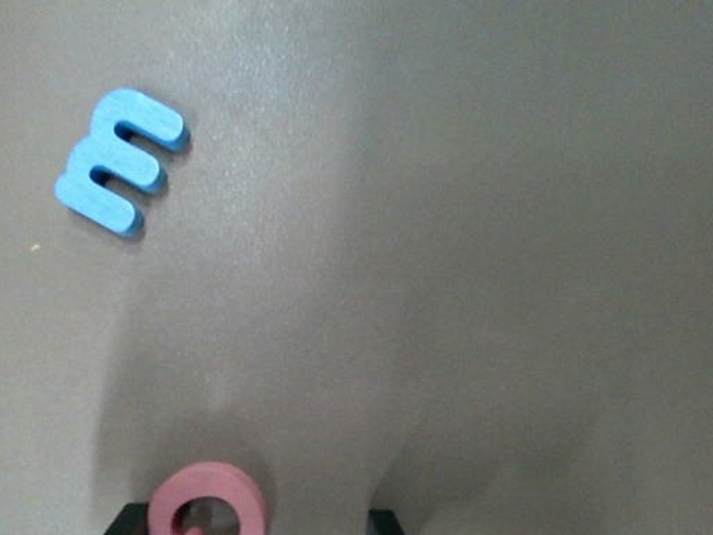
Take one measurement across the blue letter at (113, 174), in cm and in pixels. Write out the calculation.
True span ~ 3.6 cm
Opposite edges: (89, 220), (154, 99)
Span in pixels = sqrt((154 - 89)**2 + (220 - 99)**2) = 137 px
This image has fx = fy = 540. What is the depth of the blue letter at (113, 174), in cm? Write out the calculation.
Depth = focal length * true span / span in pixels = 540 * 3.6 / 137 = 14.2 cm
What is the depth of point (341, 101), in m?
0.15
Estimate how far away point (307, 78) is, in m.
0.15
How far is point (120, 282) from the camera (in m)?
0.15
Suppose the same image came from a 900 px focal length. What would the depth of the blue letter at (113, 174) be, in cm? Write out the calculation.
Depth = focal length * true span / span in pixels = 900 * 3.6 / 137 = 23.6 cm
